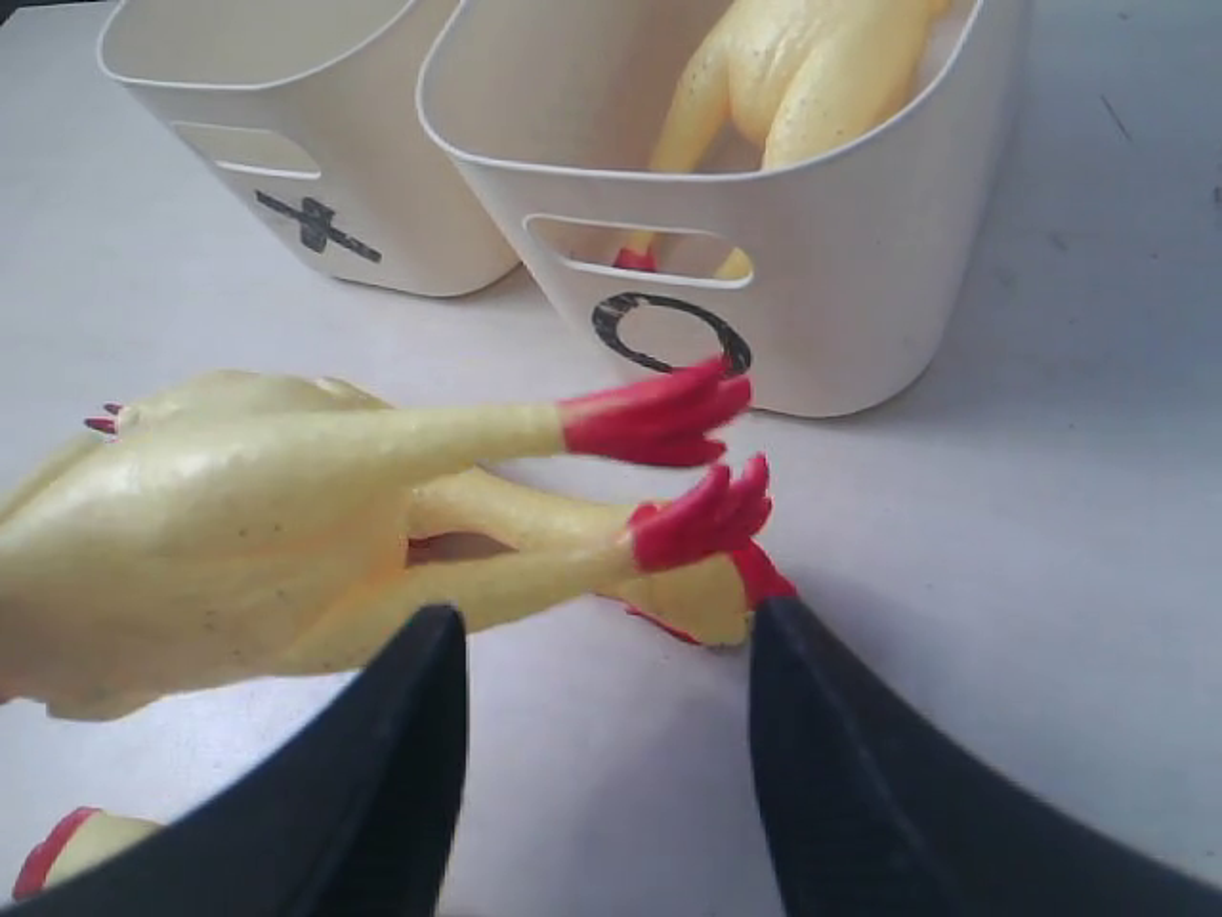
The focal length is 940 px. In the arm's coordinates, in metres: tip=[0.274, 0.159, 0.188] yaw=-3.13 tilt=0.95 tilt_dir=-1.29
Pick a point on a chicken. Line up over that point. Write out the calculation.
Chicken: at (214, 545)
Spot straight below the gripper: (825, 861)
Error right in the picture ≈ -0.093 m
Error up in the picture ≈ 0.041 m
Picture right, in the arm's axes = (cos(yaw), sin(yaw)) = (cos(-3.13), sin(-3.13)) = (-1.000, -0.012)
Picture up, in the arm's axes = (-sin(yaw), cos(yaw)) = (0.012, -1.000)
Move = error right · picture right + error up · picture up = -0.093 · (-1.000, -0.012) + 0.041 · (0.012, -1.000) = (0.093, -0.040) m
Target = tip + move = (0.274, 0.159) + (0.093, -0.040) = (0.367, 0.119) m
Distance to move = √(0.093² + (-0.040)²) = 0.101 m
Lined up before moving (within 0.02 m)? 0.101 ≥ 0.02, so no
